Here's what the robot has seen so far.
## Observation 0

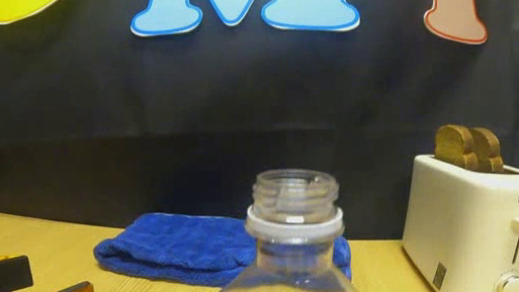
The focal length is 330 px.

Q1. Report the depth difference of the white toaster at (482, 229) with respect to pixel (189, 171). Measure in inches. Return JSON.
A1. {"value_in": -9.1}

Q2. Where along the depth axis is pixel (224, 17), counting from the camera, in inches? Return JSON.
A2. {"value_in": 17.0}

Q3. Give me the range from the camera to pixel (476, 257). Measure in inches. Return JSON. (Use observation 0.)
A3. {"value_in": 8.8}

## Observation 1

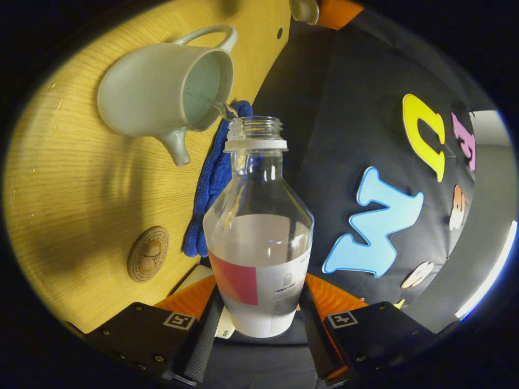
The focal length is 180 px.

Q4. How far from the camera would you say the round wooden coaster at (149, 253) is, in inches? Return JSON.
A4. {"value_in": 6.4}

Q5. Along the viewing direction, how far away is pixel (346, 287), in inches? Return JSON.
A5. {"value_in": 18.6}

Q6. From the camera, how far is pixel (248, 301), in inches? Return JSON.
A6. {"value_in": 3.0}

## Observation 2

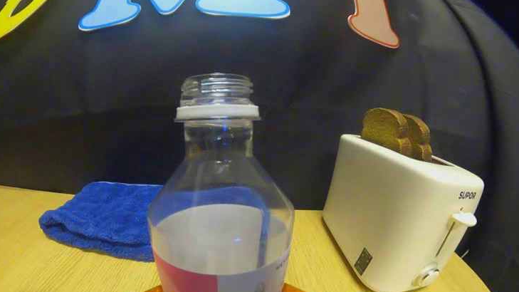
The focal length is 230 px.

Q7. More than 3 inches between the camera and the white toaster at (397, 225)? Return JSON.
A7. {"value": true}

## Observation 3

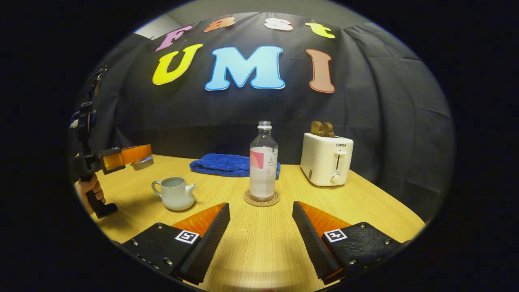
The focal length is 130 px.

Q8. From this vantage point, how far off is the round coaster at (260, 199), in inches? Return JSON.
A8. {"value_in": 9.7}

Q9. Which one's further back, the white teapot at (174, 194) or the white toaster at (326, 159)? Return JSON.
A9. {"value": "white toaster"}

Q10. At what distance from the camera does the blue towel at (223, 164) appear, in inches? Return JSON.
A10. {"value_in": 15.7}

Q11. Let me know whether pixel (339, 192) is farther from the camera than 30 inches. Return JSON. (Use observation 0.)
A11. {"value": false}

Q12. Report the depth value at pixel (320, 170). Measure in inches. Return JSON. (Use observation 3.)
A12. {"value_in": 12.1}

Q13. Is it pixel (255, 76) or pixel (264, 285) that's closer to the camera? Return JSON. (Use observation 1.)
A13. {"value": "pixel (264, 285)"}

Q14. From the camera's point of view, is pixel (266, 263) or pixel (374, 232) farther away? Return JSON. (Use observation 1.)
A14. {"value": "pixel (374, 232)"}

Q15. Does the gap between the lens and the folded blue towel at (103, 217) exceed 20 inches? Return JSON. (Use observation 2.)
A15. {"value": false}

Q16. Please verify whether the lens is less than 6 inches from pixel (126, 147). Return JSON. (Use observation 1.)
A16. {"value": true}

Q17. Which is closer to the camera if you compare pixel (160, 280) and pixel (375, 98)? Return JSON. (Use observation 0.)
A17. {"value": "pixel (160, 280)"}

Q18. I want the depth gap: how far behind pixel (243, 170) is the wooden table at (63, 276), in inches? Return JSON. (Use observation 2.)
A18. {"value_in": 1.7}

